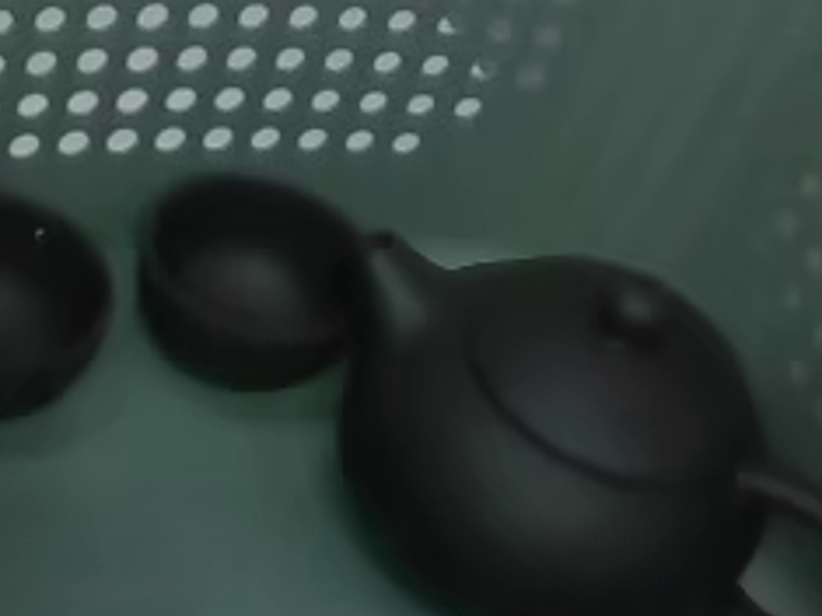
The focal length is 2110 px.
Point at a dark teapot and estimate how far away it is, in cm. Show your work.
Position in the image: (557, 470)
Opposite edges: (345, 425), (803, 481)
Size in the image = sqrt((803 - 345)^2 + (481 - 425)^2) = 461 px
Real size ≈ 8.6 cm
Depth = focal length * real size / size in the image = 2110 * 8.6 / 461 = 39.4 cm
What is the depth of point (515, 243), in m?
0.465
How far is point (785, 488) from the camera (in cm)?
39.6
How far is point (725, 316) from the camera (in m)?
0.451
